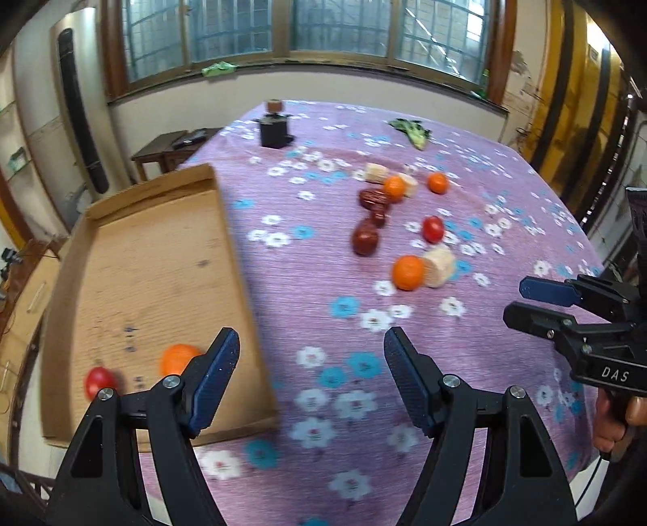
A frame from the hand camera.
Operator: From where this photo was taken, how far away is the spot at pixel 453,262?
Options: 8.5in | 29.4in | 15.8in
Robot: 8.5in
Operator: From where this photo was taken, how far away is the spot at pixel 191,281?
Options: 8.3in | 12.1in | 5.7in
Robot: 8.3in
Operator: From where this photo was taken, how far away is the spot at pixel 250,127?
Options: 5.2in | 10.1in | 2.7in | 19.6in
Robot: 19.6in
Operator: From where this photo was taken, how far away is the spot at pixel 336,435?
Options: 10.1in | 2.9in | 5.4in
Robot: 5.4in
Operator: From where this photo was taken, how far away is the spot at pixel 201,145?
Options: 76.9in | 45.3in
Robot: 45.3in
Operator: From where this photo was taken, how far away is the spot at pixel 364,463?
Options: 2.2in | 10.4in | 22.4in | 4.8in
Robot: 4.8in
